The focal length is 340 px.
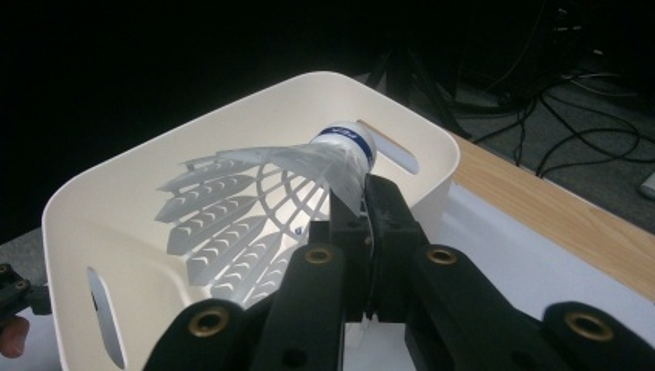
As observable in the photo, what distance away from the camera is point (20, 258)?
3.862 ft

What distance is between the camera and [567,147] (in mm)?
1315

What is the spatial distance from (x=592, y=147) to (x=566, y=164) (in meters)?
0.158

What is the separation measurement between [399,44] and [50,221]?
4.664 feet

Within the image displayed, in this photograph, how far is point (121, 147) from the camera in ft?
3.840

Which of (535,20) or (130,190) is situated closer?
(130,190)

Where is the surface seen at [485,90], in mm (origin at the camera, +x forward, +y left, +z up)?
(1592, -757, 451)

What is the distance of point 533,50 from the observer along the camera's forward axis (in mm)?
1256

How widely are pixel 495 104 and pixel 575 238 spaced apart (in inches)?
53.82

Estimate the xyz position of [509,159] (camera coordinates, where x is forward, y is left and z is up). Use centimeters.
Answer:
(131.4, -71.6, 9.9)

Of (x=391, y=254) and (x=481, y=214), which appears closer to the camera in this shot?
(x=391, y=254)

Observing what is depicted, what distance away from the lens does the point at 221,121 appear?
0.297 meters

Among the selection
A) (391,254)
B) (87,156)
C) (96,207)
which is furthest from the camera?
(87,156)

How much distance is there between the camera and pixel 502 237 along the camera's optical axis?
347 millimetres

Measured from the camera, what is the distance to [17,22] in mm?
855

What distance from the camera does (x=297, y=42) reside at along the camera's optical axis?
1340mm

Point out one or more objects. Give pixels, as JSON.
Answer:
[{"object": "plastic skirt", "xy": [255, 192]}]

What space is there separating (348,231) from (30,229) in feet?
5.029
